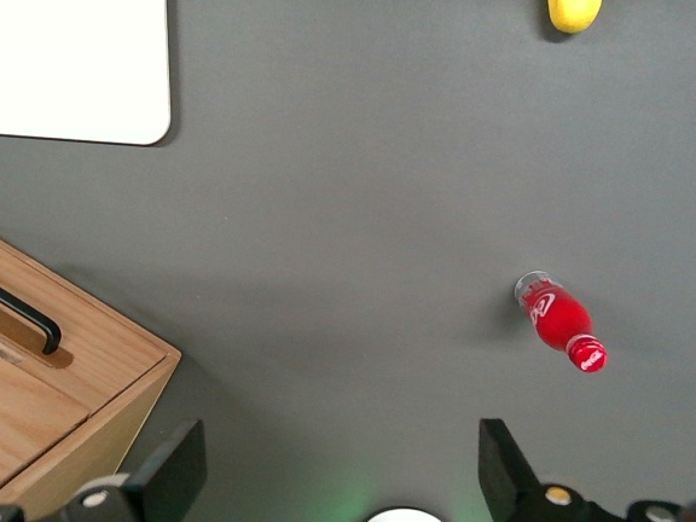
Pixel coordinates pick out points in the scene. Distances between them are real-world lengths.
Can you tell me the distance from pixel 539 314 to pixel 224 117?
413mm

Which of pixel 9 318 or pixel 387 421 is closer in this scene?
pixel 9 318

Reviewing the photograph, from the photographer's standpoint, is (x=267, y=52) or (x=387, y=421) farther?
(x=387, y=421)

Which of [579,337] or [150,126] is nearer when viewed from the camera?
[579,337]

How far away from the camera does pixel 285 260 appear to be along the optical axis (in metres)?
0.581

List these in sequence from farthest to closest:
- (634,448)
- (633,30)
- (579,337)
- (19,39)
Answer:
(634,448), (19,39), (633,30), (579,337)

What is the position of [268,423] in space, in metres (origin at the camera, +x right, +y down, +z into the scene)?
(-0.109, 0.224, 0.639)

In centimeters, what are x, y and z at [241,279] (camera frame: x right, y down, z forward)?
(-13.5, 2.4, 59.4)

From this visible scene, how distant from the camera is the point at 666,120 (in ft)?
1.629

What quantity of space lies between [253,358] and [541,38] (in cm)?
51.2

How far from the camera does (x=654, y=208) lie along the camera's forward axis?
519 millimetres

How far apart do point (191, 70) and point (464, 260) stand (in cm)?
38.6

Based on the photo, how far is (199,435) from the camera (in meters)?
0.149

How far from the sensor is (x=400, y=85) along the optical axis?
519 millimetres

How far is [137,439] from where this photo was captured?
668mm

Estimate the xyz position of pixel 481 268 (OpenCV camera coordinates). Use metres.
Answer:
(0.161, 0.010, 0.556)

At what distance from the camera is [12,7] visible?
54.3cm

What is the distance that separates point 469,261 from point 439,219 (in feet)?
0.208

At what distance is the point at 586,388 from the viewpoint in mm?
578

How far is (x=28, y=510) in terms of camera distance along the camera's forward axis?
0.415m

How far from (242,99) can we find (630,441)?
65.1 cm

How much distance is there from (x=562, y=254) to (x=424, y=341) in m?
0.197

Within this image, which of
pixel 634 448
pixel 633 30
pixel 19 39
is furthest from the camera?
pixel 634 448
